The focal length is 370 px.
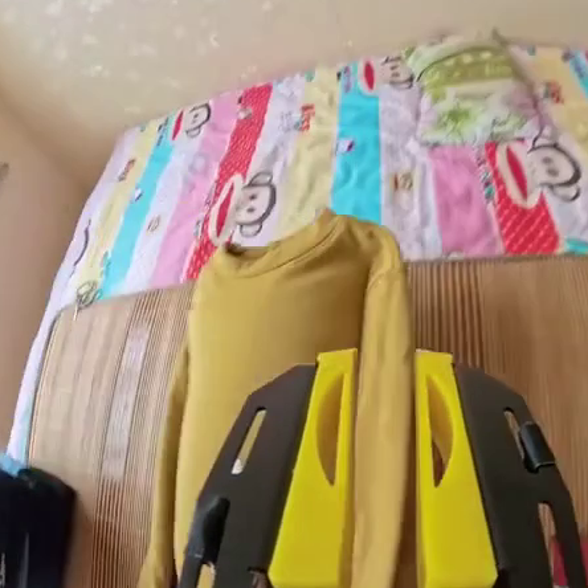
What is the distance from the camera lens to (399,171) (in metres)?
0.930

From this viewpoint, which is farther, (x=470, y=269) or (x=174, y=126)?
(x=174, y=126)

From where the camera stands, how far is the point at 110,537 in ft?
2.404

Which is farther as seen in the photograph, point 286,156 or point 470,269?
point 286,156

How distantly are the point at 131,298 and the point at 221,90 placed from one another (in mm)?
981

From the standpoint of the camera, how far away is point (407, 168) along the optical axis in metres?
0.925

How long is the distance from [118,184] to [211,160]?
514 millimetres

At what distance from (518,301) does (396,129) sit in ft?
2.123

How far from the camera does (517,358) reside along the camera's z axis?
574 mm

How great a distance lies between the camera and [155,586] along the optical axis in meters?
0.606

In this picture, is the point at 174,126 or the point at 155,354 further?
the point at 174,126

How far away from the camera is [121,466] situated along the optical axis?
81.4 cm

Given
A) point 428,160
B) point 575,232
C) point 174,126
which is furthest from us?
point 174,126

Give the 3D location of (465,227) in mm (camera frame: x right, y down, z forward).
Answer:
(376, -162, 770)

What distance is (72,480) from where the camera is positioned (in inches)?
34.11

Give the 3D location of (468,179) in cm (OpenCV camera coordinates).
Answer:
(41.4, -30.0, 83.6)

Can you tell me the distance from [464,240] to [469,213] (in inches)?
3.16

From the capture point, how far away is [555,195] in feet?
2.357

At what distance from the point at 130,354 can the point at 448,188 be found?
92.9 cm

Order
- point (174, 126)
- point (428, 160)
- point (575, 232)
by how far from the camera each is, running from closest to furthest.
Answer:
point (575, 232)
point (428, 160)
point (174, 126)

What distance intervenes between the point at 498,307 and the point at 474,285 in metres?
0.069

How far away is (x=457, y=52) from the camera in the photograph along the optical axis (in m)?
1.009

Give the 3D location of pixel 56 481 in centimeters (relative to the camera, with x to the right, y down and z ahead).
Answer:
(-70.5, 47.7, 86.2)
